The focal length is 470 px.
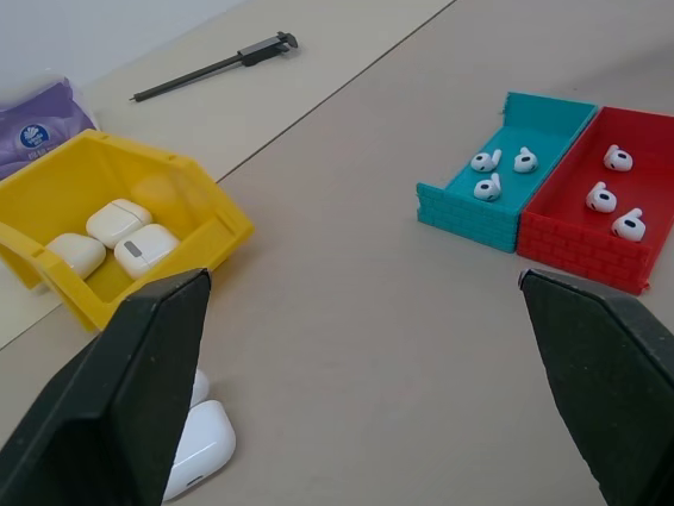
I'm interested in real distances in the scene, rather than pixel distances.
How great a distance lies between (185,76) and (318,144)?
0.858 ft

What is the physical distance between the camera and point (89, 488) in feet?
0.199

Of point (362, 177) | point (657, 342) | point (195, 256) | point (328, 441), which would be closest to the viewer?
point (657, 342)

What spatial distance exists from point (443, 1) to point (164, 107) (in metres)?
0.407

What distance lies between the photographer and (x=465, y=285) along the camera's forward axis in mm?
290

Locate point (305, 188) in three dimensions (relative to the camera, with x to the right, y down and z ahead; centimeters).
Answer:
(-2.7, -5.3, 39.1)

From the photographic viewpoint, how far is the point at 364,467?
8.65 inches

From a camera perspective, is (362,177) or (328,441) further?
(362,177)

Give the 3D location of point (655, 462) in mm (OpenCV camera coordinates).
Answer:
(44, 29, 65)

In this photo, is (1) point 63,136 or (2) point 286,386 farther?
(1) point 63,136

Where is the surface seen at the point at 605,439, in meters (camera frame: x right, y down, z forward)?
(0.043, 0.030, 0.075)

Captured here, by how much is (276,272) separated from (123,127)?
33.5cm

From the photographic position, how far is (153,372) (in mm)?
69

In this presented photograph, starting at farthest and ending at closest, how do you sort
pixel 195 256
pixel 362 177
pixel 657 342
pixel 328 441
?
pixel 362 177
pixel 195 256
pixel 328 441
pixel 657 342

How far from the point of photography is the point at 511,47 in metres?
0.521

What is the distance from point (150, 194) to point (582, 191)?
0.315 metres

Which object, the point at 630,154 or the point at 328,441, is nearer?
the point at 328,441

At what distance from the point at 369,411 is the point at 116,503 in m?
0.187

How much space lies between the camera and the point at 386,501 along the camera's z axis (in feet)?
0.678

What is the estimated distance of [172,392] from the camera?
0.252 ft

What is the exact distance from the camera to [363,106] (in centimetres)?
47.9

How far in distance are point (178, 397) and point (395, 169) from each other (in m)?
0.332

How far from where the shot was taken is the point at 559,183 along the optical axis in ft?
1.062
